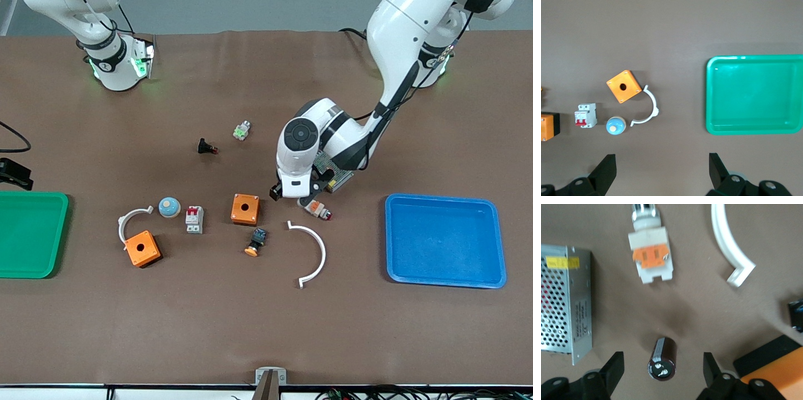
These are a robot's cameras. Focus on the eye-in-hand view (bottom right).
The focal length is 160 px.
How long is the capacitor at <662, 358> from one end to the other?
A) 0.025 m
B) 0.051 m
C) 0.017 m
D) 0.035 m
B)
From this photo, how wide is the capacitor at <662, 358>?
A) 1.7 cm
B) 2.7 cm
B)
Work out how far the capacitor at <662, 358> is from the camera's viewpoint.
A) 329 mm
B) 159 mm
B)
